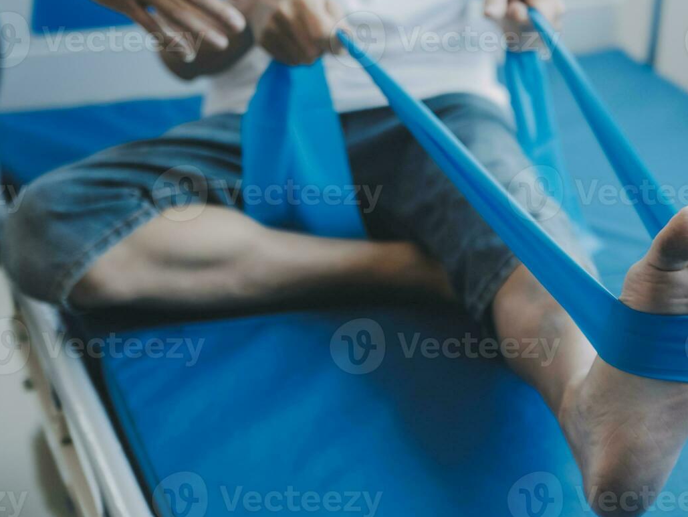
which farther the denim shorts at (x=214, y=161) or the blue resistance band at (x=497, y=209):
the denim shorts
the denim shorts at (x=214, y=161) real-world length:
0.6 m
